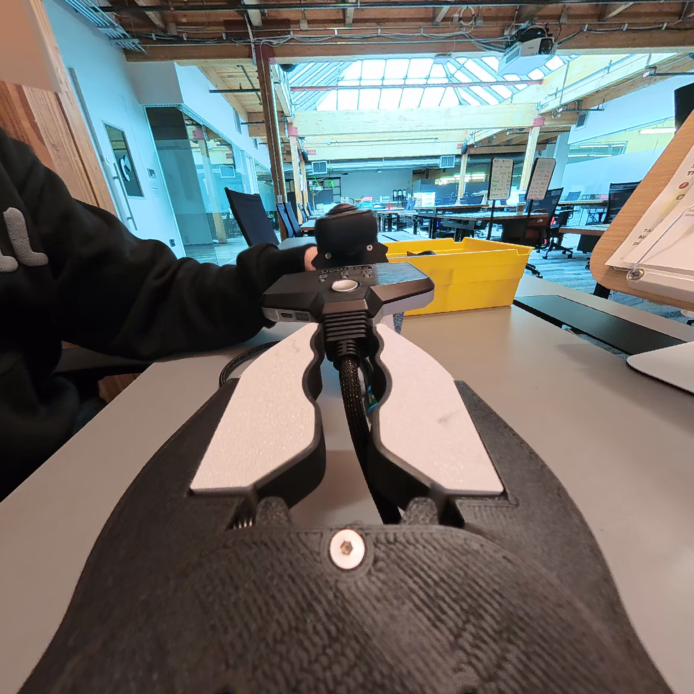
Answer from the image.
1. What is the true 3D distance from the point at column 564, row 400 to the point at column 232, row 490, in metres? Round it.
About 0.3 m
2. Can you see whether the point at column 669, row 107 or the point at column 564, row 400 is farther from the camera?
The point at column 669, row 107
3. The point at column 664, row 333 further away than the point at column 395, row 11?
No
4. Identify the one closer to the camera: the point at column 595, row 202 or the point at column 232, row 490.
The point at column 232, row 490
